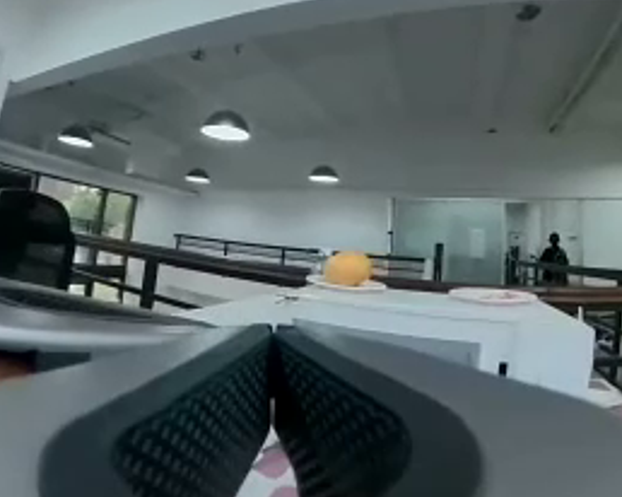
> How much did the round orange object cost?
Can't tell from the photo.
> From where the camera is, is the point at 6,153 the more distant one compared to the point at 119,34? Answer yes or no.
Yes
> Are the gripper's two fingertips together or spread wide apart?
The fingertips are together.
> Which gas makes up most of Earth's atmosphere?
Nitrogen
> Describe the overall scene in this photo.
A gripper with dark textured fingers points towards a white box-like object with plates on top, one of them holding a round orange item. Behind it are dark railings, white walls and a glass partition with a dark figure near it. Several dome-shaped lamps hang from the ceiling.
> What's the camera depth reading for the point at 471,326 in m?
0.50 meters, roughly.
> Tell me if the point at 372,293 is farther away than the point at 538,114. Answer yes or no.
No
